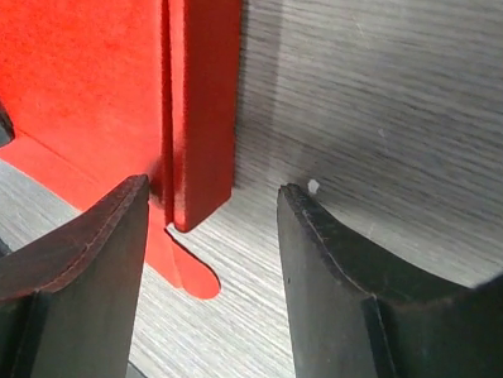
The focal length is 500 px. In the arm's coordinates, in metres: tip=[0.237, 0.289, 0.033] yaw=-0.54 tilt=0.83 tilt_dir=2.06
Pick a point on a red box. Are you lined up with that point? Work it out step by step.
Red box: pixel (105, 33)
Where the gripper would land if lowered straight down: (211, 190)
Offset right in the picture ≈ -0.029 m
Offset up in the picture ≈ 0.046 m
Picture right, in the arm's axes = (cos(yaw), sin(yaw)) = (cos(-0.54), sin(-0.54)) = (0.858, -0.514)
Picture up, in the arm's axes = (-sin(yaw), cos(yaw)) = (0.514, 0.858)
Move = offset right × picture right + offset up × picture up = -0.029 × (0.858, -0.514) + 0.046 × (0.514, 0.858) = (-0.001, 0.054) m
Target = tip + move = (0.237, 0.289) + (-0.001, 0.054) = (0.236, 0.343) m
Length of the move = √((-0.001)² + 0.054²) = 0.054 m
Lined up (within 0.02 m)? 0.054 ≥ 0.02, so no
